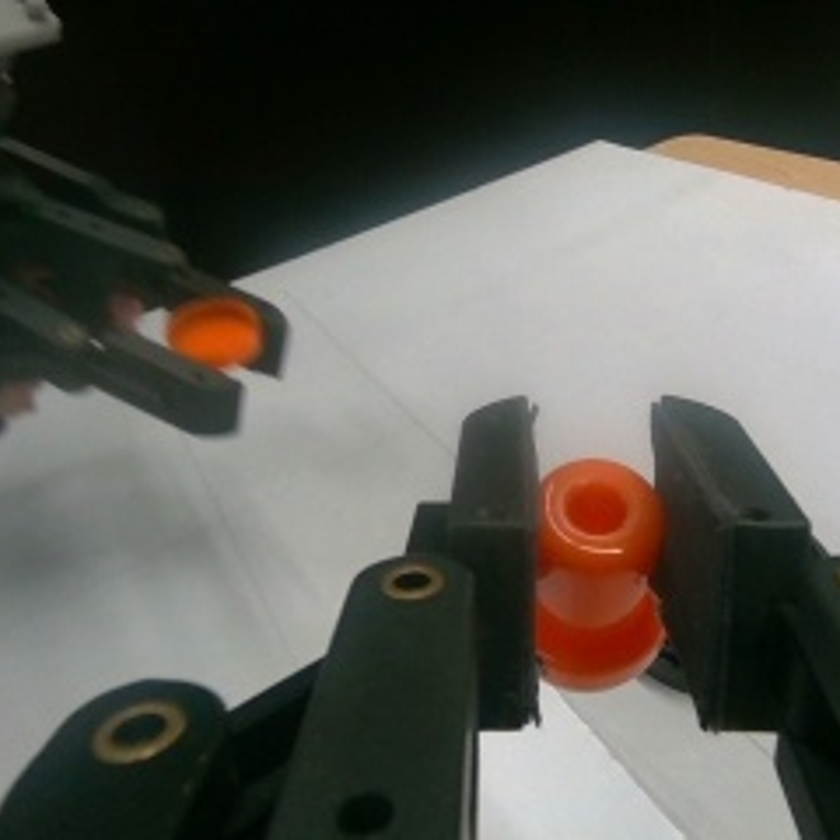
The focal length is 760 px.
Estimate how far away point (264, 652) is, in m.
0.25
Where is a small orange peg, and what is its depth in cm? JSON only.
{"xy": [215, 334], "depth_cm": 22.5}
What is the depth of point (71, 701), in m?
0.25
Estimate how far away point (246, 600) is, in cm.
27.3
